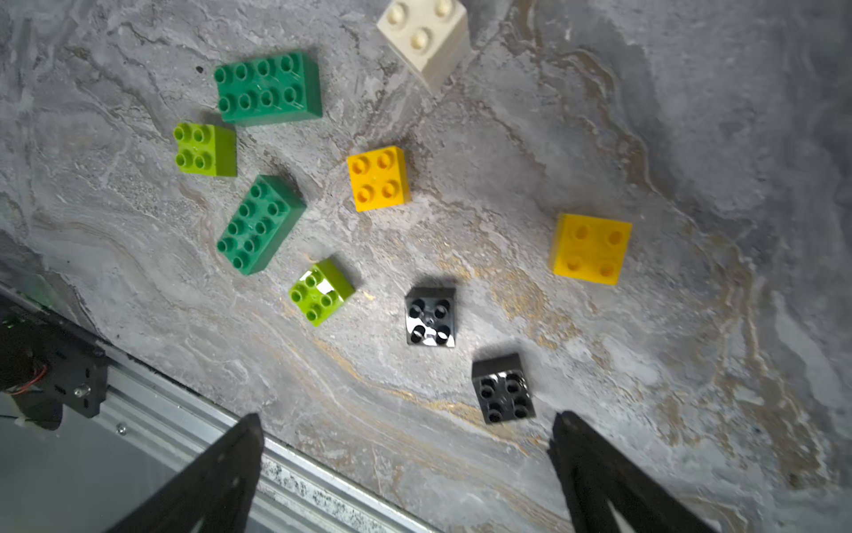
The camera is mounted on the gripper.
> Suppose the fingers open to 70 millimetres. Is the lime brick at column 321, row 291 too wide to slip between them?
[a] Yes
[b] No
b
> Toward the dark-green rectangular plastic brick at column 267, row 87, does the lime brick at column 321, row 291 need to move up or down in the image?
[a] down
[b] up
b
